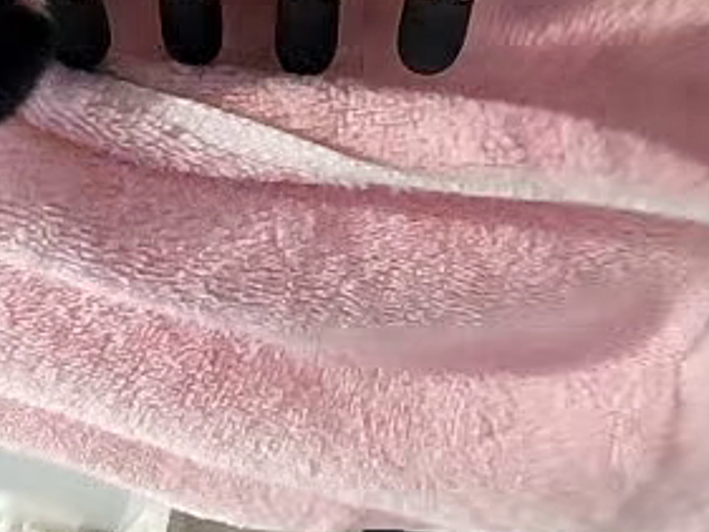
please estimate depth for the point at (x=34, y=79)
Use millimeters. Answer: It's 66 millimeters away.
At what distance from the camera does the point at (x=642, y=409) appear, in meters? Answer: Approximately 0.198 meters.
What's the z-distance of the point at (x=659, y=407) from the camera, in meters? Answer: 0.198 meters or so.
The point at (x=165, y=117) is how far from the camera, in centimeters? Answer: That's 14.2 centimeters.
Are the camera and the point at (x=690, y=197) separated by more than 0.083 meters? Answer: Yes.
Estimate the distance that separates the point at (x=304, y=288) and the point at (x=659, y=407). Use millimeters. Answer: Estimated: 94 millimeters.
